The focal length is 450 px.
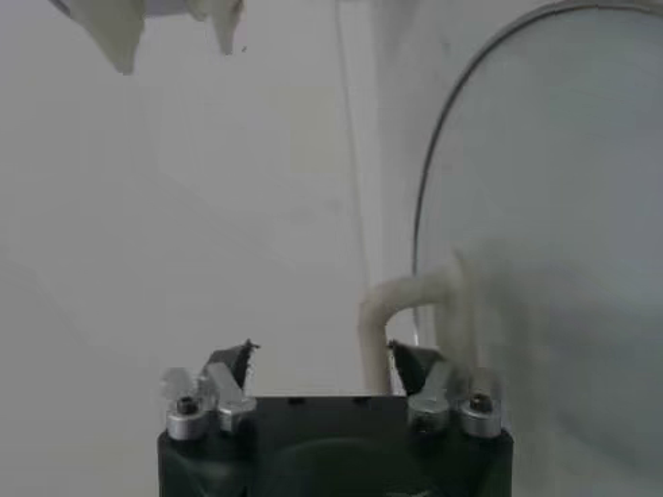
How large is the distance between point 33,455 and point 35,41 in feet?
1.594

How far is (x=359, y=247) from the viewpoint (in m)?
0.531

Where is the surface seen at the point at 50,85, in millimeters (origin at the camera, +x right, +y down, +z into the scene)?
(-339, -196, 508)

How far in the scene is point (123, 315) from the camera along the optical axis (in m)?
0.496

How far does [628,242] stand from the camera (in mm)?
142

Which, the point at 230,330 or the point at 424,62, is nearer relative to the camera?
the point at 424,62

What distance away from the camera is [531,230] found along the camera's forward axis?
7.47 inches

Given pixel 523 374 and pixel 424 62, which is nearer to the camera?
pixel 523 374

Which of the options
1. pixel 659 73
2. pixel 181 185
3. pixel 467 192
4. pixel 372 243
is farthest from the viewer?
pixel 181 185

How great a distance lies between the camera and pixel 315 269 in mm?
537

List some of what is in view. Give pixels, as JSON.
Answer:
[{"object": "white handle", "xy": [407, 291]}]

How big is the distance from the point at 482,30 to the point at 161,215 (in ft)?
1.348

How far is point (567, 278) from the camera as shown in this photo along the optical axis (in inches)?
6.75

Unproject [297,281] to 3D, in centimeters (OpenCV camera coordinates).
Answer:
(-4.1, 4.0, 53.2)

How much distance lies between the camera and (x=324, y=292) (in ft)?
1.761

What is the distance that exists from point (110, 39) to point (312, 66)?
347mm

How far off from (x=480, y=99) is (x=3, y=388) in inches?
21.87

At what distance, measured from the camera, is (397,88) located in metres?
0.350
